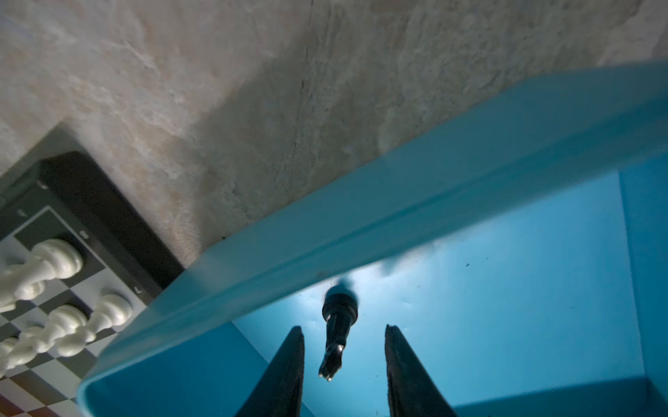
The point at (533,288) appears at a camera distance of 104 millimetres.
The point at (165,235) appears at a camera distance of 119 millimetres.
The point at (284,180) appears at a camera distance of 101 millimetres.
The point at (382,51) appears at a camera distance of 79 millimetres.
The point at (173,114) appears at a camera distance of 95 millimetres.
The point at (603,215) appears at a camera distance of 88 millimetres.
